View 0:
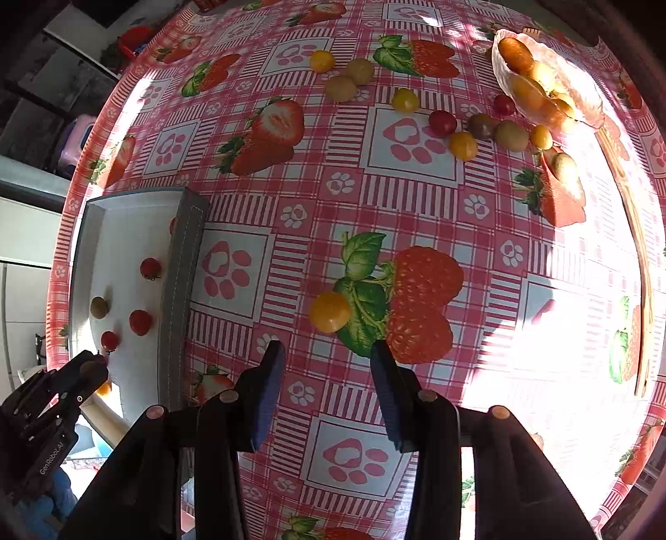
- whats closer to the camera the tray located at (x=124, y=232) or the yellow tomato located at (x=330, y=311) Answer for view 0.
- the yellow tomato
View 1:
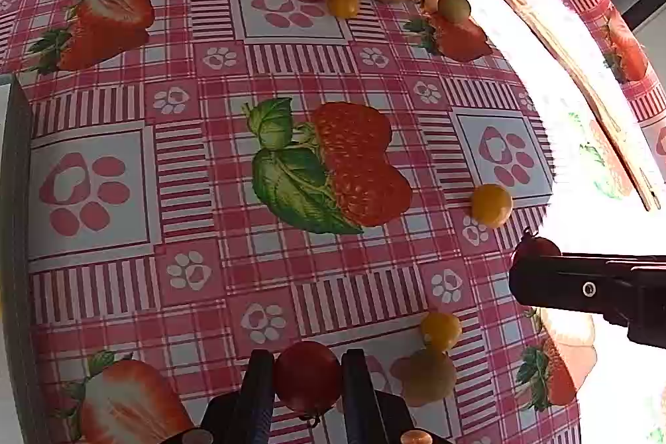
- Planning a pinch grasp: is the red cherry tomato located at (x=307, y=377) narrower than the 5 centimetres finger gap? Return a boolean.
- true
